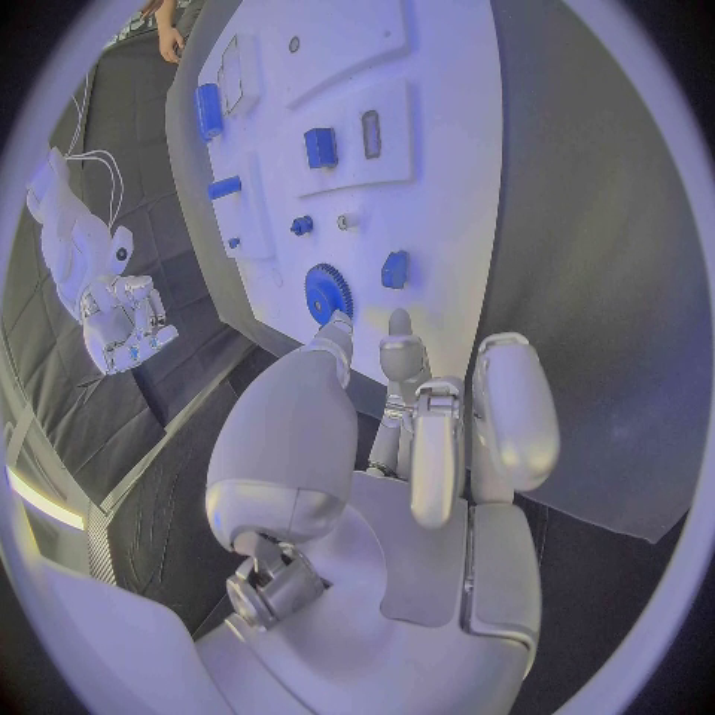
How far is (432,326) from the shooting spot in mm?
152

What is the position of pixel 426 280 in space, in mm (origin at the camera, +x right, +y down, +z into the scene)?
(47, -45, 136)

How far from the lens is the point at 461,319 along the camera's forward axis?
13.3 cm

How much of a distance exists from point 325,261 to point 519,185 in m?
0.17

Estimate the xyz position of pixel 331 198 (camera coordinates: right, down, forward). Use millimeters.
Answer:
(-24, -107, 147)

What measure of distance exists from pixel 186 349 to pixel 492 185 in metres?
1.45

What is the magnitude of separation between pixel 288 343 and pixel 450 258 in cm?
29.5

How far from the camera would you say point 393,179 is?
0.11m

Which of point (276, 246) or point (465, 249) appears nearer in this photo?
point (465, 249)

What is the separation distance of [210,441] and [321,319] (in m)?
0.98

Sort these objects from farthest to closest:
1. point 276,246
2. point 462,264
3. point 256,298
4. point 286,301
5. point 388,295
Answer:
point 256,298 → point 286,301 → point 276,246 → point 388,295 → point 462,264

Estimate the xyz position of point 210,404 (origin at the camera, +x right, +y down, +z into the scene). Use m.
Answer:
(-0.877, 0.213, 0.972)

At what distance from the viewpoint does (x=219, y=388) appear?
1.06 metres

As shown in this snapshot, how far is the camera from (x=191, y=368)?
1.02m

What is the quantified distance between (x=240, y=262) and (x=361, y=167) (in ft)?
0.95

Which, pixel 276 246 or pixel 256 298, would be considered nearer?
pixel 276 246

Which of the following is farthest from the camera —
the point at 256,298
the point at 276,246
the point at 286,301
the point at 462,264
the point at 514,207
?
the point at 256,298

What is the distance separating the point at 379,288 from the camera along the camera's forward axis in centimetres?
16.6

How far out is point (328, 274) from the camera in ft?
0.59

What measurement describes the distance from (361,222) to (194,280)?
3.975 feet

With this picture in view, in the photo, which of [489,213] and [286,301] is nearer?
[489,213]

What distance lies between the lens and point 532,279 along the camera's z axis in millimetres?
94

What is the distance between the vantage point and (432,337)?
0.16 meters
